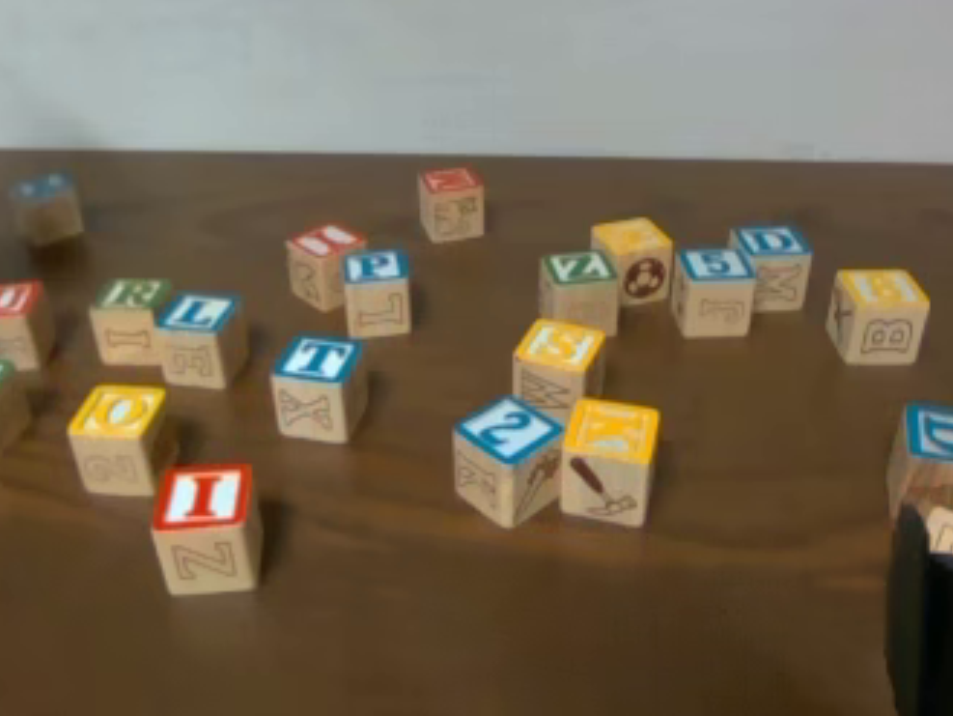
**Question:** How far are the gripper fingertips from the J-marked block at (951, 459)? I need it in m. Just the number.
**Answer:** 0.280

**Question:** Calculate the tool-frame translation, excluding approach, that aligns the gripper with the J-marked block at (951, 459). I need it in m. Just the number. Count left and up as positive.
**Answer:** [-0.177, -0.102]

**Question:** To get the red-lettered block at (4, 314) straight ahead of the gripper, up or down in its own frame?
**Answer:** down

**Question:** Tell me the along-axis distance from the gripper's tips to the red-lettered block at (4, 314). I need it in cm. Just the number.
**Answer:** 30.4

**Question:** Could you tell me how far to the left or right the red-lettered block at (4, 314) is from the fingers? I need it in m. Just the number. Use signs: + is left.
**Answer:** +0.182

